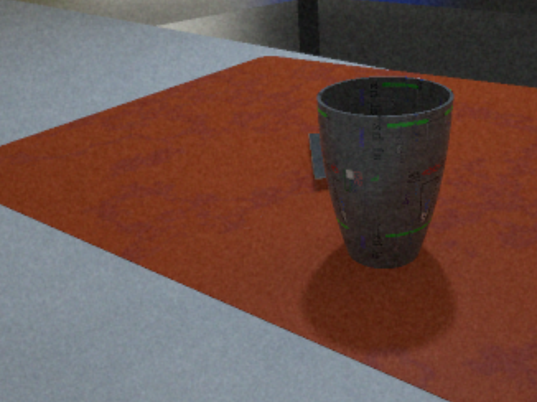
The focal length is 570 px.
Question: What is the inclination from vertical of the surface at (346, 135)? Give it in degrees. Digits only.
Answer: 2

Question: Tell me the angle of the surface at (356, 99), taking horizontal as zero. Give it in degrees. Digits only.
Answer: 88

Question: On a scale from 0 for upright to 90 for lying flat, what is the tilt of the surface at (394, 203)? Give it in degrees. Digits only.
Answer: 8

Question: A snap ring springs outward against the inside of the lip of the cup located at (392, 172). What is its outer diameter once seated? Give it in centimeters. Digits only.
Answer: 6

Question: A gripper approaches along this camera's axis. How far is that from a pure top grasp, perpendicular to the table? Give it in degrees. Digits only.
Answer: 63

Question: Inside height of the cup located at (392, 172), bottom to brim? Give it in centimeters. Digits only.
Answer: 8

